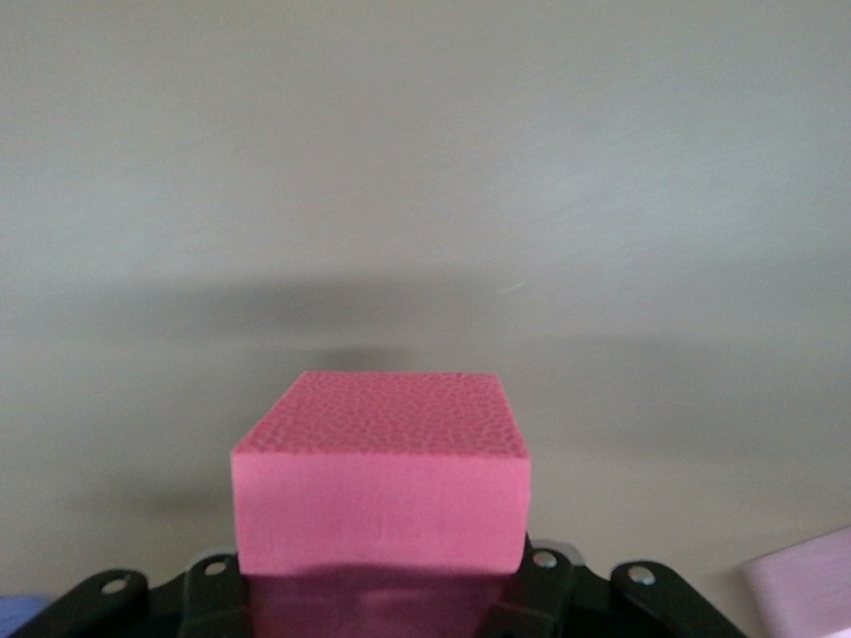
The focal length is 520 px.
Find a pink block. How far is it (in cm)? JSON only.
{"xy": [367, 468], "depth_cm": 10.0}
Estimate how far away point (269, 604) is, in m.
0.108
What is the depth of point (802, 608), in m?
0.293
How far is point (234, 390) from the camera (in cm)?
29.6
